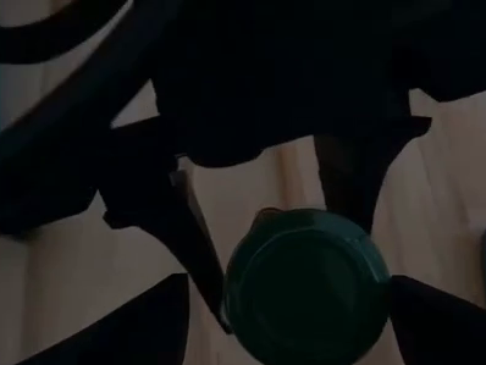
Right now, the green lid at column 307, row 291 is 4 millimetres from the gripper tips.
